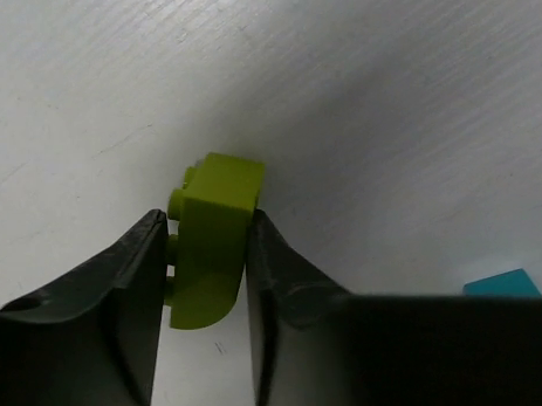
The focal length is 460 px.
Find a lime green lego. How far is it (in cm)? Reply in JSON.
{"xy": [214, 204], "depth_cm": 12.5}
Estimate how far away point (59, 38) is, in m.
0.142
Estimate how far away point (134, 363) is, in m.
0.093
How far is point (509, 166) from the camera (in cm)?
13.7
